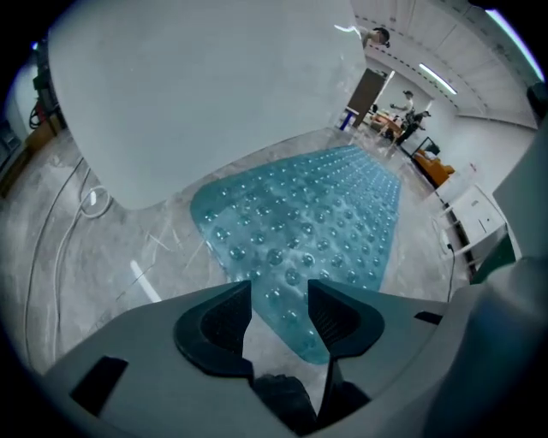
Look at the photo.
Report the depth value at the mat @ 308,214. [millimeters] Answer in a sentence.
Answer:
The range from the camera to the mat @ 308,214 is 260 millimeters.
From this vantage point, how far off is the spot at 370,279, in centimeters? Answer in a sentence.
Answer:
From where the picture was taken, the spot at 370,279 is about 21.5 centimeters away.
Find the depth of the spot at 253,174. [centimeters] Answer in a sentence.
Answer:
The spot at 253,174 lies at roughly 28.5 centimeters from the camera.
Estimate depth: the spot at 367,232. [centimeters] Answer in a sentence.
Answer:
The depth of the spot at 367,232 is 28.4 centimeters.
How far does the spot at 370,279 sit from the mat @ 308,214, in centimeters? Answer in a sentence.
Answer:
A straight line from the mat @ 308,214 to the spot at 370,279 would be 18.7 centimeters long.
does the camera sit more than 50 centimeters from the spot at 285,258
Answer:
no
